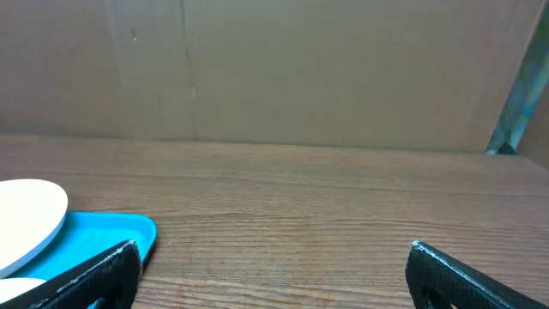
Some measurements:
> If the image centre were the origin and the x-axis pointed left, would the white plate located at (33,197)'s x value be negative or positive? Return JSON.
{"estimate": "positive"}
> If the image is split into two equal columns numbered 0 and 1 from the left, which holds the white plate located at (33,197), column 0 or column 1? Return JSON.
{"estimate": "column 0"}
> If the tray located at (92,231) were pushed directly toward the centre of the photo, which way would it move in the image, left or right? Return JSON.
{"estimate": "right"}
